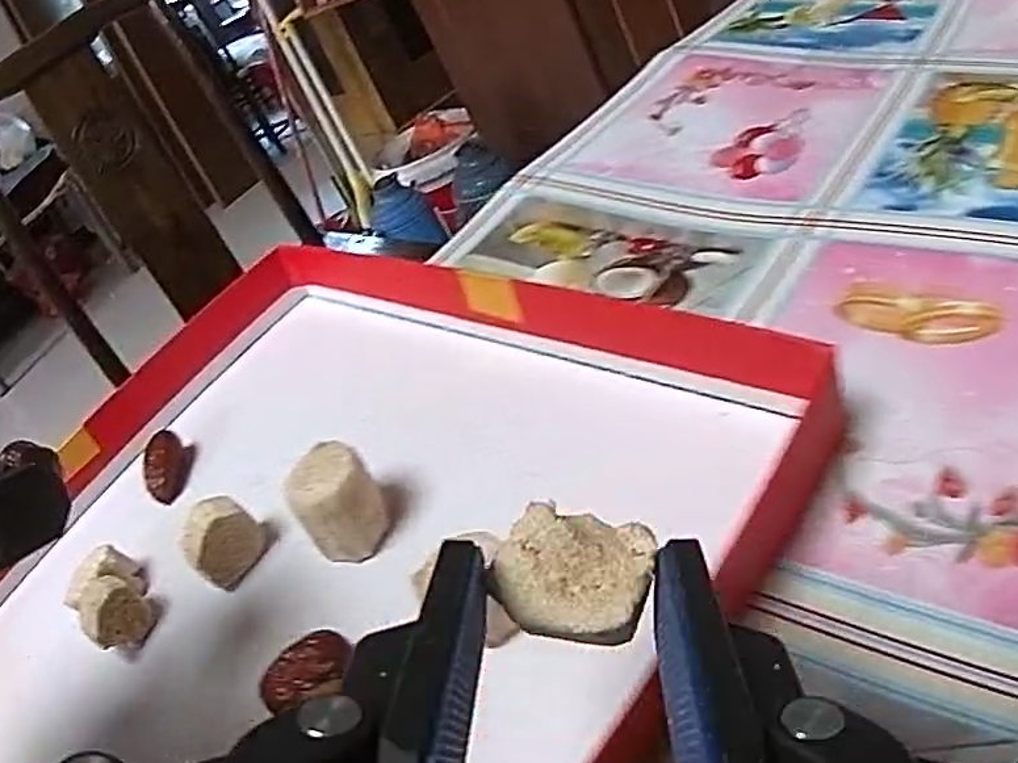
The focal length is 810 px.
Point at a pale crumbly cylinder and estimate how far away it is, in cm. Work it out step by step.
Location: (335, 497)
Edge pixels: (304, 454), (373, 553)
Size in the image = sqrt((373 - 304)^2 + (553 - 454)^2) = 121 px
Physical size: about 3.4 cm
Depth = focal length * physical size / size in the image = 810 * 3.4 / 121 = 22.8 cm
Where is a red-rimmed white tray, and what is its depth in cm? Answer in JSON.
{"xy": [489, 395], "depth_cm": 25.9}
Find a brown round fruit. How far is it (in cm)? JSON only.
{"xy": [306, 669], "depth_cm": 17.7}
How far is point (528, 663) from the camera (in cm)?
18.0
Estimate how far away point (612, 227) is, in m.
0.327
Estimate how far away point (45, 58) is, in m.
0.881
